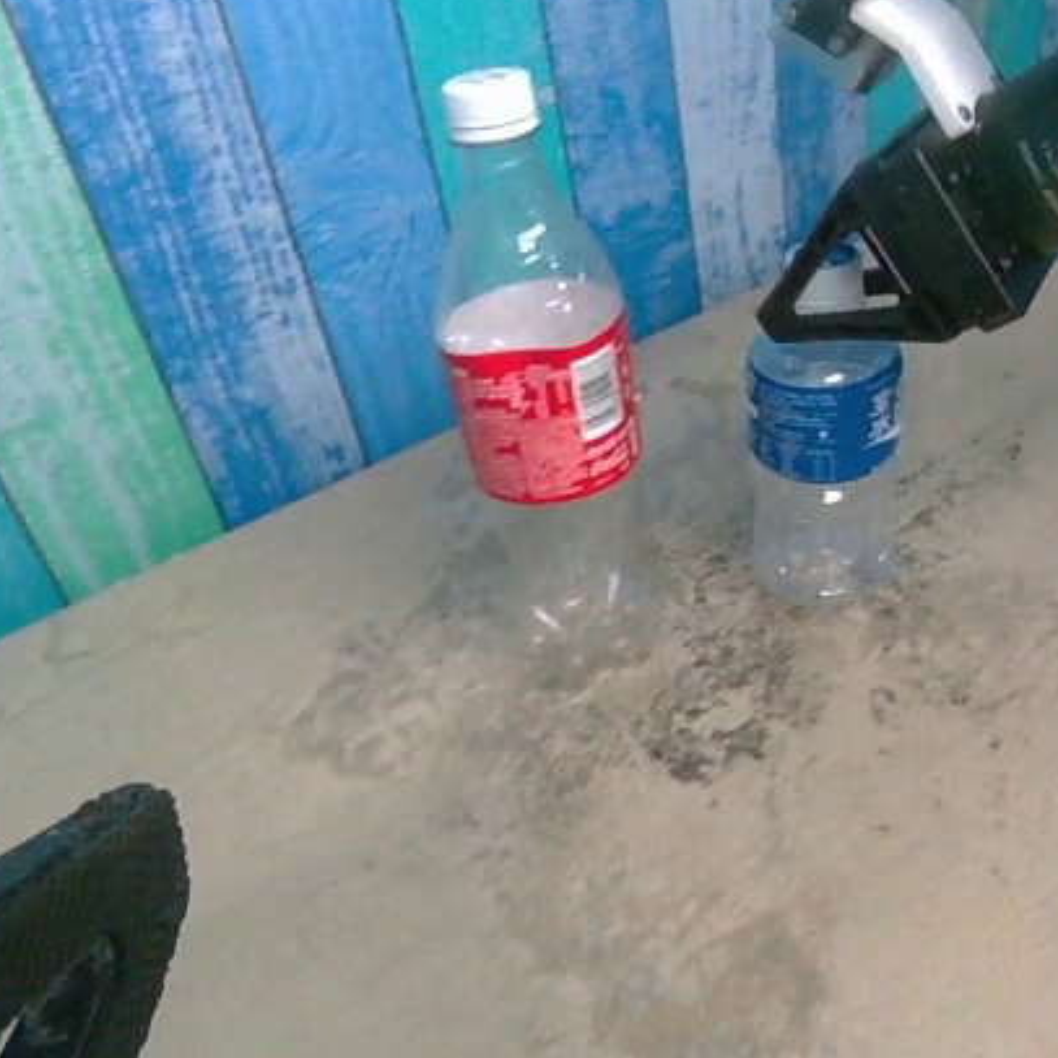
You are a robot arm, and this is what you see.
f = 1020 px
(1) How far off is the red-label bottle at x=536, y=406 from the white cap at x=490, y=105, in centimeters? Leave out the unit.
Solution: 10.4
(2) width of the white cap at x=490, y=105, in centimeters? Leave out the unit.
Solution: 3.1
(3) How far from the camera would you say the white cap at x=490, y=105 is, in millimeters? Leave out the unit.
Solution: 328
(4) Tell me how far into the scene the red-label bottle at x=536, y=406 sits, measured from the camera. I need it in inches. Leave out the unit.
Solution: 14.6
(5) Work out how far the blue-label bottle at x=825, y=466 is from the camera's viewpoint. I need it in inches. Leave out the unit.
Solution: 16.3
